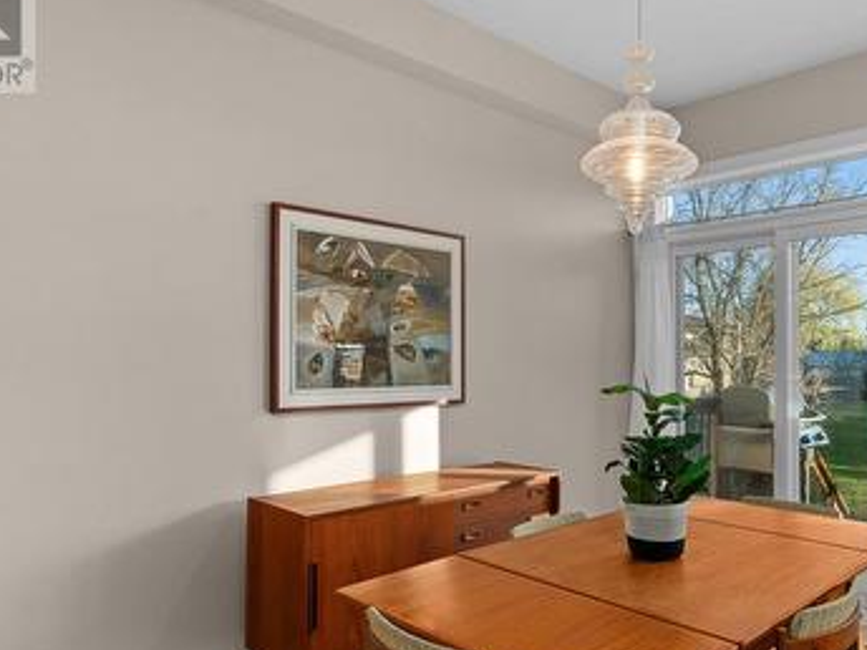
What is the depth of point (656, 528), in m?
1.947
